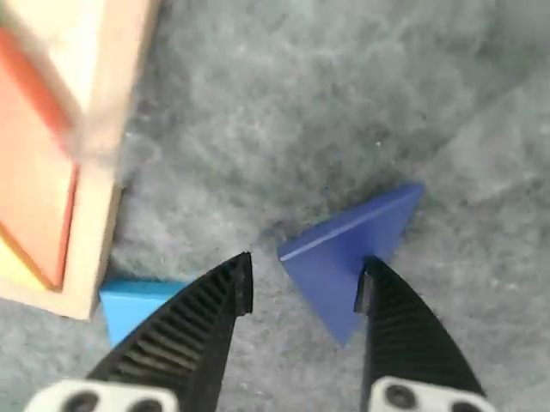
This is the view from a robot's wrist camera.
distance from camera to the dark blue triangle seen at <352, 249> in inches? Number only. 4.8
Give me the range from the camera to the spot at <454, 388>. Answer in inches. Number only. 3.0
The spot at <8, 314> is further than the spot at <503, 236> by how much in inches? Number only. 0.9
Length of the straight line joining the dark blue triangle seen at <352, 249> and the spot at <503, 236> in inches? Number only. 2.0
